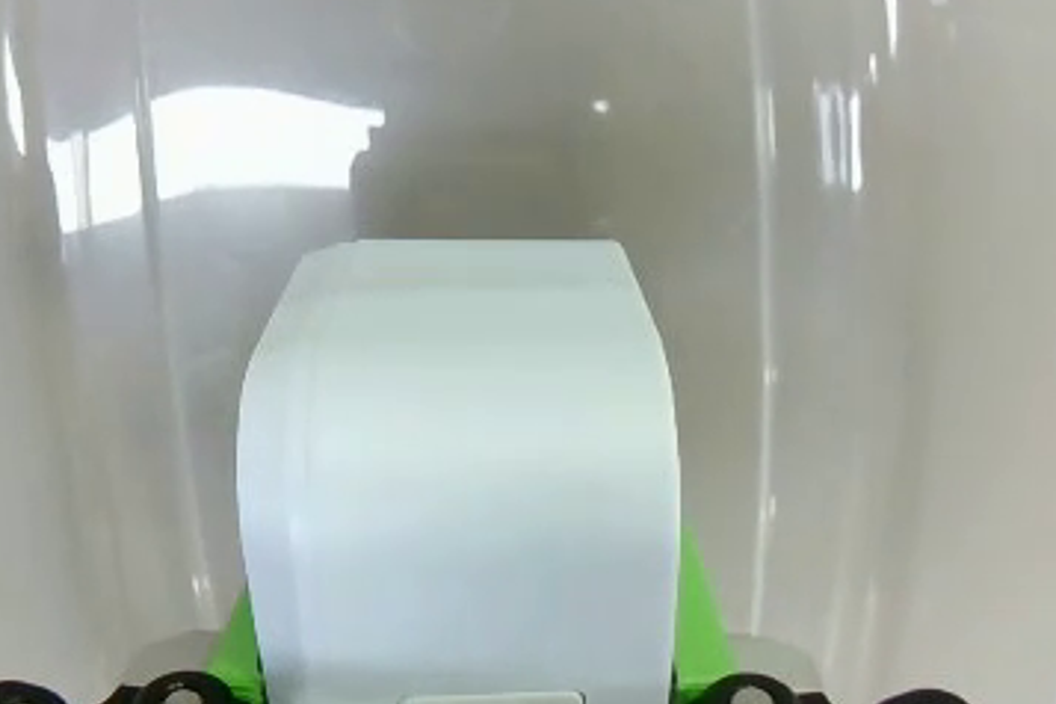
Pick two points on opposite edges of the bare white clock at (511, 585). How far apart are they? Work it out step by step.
Actual size: about 4.3 cm
Opposite edges: (249, 585), (675, 585)
Apparent size = 675 - 249 = 426 px
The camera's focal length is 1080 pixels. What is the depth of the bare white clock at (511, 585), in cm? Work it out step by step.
Distance = focal length * actual size / apparent size = 1080 * 4.3 / 426 = 10.9 cm
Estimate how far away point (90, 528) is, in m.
0.213
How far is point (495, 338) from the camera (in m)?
0.110
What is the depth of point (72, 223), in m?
0.198
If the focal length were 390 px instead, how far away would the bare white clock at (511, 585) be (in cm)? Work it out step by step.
Distance = focal length * actual size / apparent size = 390 * 4.3 / 426 = 3.9 cm
